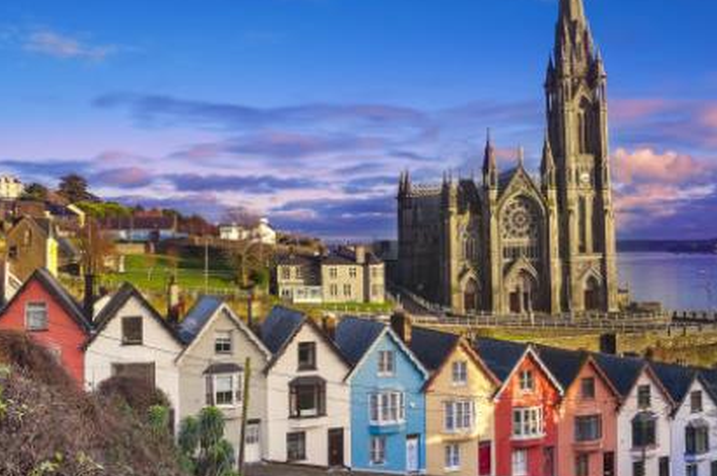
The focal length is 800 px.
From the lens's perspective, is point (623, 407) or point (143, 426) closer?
point (143, 426)

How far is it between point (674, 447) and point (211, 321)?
79.8 ft

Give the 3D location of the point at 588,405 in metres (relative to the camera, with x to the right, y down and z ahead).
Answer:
(11.35, 8.24, 40.34)

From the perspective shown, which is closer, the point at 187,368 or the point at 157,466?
the point at 157,466

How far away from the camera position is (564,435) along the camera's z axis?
39769 millimetres

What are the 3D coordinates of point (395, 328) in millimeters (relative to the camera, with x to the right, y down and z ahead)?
(1807, 4482, 40188)

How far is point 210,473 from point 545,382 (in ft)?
83.7

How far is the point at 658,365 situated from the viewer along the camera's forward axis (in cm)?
4529

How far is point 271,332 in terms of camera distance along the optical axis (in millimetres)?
39116

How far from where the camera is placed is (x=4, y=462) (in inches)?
291

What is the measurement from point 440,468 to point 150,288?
4600cm

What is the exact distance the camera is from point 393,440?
36954 mm

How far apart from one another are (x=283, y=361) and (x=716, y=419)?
23.1 metres

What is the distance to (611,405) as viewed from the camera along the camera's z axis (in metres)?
40.6

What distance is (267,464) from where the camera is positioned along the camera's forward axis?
34.5 m

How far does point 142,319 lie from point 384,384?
11.2m

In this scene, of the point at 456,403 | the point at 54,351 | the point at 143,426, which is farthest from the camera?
the point at 456,403

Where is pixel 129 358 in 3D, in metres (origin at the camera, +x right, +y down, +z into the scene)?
(-9.60, 5.04, 33.98)

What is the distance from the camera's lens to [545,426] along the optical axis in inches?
1551

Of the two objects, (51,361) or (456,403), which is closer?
(51,361)

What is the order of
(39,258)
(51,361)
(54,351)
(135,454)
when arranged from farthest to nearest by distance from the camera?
(39,258) > (54,351) > (51,361) > (135,454)

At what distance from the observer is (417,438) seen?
3728 cm

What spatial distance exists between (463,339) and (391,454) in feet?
20.2
